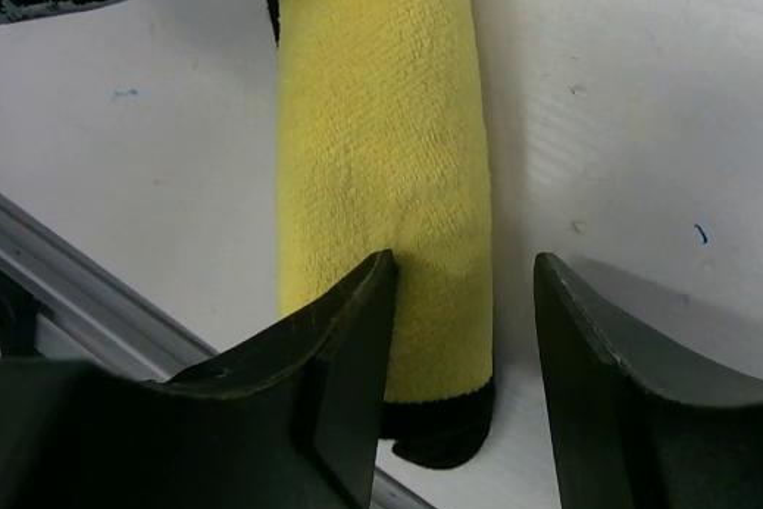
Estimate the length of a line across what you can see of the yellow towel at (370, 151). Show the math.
Actual size ≈ 5.6 cm
Endpoints: (278, 153), (485, 149)
Size in the image = √((485 - 278)² + (153 - 149)²) = 207 px
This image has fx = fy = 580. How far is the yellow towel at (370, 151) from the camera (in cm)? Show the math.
Depth = focal length · actual size / size in the image = 580 · 5.6 / 207 = 15.7 cm
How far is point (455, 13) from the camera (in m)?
0.142
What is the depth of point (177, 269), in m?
0.232
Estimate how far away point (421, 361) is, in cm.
15.0
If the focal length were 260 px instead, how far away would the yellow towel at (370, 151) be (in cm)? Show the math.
Depth = focal length · actual size / size in the image = 260 · 5.6 / 207 = 7.0 cm
